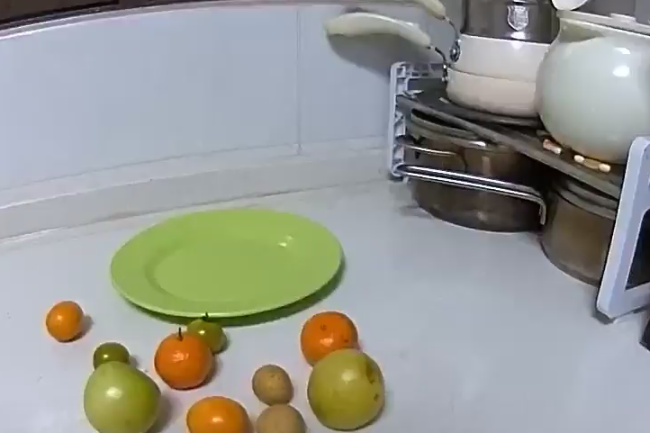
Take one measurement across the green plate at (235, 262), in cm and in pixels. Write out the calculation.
Actual span: about 21.9 cm
Edges: (112, 263), (341, 263)
Span in the image = 341 - 112 = 229 px
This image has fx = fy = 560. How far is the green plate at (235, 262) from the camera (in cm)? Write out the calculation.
Depth = focal length * actual span / span in the image = 560 * 21.9 / 229 = 53.6 cm
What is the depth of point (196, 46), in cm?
60.4
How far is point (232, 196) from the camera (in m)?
0.698
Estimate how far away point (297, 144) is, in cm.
71.1
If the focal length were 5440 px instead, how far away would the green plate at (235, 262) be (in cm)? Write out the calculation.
Depth = focal length * actual span / span in the image = 5440 * 21.9 / 229 = 520.2 cm
